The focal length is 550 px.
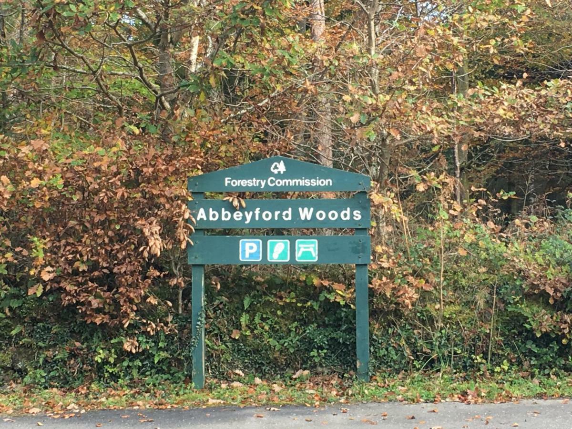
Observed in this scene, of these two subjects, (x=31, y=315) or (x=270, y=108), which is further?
(x=270, y=108)

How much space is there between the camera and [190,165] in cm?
610

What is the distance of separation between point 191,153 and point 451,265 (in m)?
3.43

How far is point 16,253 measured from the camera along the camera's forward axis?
20.9 feet

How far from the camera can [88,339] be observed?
6348 mm

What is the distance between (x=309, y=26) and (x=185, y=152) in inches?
282

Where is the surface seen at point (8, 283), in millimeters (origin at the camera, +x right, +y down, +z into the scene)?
(-3278, 820, 6527)

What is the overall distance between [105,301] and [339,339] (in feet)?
8.79

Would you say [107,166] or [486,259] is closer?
[107,166]

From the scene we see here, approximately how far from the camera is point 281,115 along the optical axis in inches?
309

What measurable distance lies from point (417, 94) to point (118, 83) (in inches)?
177

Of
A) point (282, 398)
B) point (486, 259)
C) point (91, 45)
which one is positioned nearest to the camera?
point (282, 398)

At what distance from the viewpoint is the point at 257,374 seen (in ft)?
21.1

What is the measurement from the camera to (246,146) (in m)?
6.88

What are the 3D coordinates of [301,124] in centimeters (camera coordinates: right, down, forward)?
(23, -131, 798)

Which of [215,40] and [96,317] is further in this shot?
[215,40]

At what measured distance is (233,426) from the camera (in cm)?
490

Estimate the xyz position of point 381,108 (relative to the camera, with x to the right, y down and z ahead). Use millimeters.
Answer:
(1102, -1229, 6395)

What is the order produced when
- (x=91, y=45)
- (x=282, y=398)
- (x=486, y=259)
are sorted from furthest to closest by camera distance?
1. (x=91, y=45)
2. (x=486, y=259)
3. (x=282, y=398)

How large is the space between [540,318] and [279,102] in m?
4.27

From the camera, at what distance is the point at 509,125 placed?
24.0ft

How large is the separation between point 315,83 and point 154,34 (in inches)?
84.1

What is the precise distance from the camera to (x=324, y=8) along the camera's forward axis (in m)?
11.9
